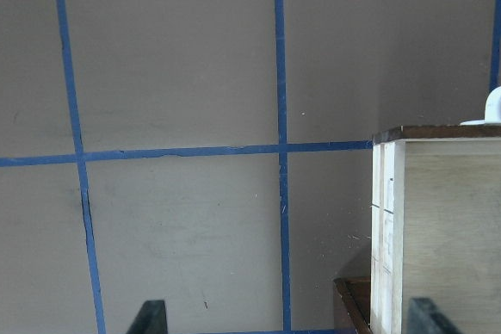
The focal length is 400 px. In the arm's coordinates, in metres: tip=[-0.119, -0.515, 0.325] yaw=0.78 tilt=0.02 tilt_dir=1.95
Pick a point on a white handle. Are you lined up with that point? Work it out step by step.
White handle: pixel (495, 101)
Where the gripper would land: (272, 187)
Offset right in the image ≈ 0.176 m
Offset up in the image ≈ 0.085 m
Image right, in the arm's axes = (cos(yaw), sin(yaw)) = (cos(0.78), sin(0.78)) = (0.711, 0.703)
Image up, in the arm's axes = (-sin(yaw), cos(yaw)) = (-0.703, 0.711)
Move = offset right × image right + offset up × image up = 0.176 × (0.711, 0.703) + 0.085 × (-0.703, 0.711) = (0.065, 0.184) m
Goal = tip + move = (-0.119, -0.515) + (0.065, 0.184) = (-0.054, -0.331) m
Distance to move = √(0.065² + 0.184²) = 0.195 m
Lined up (within 0.02 m)? 0.195 ≥ 0.02, so no
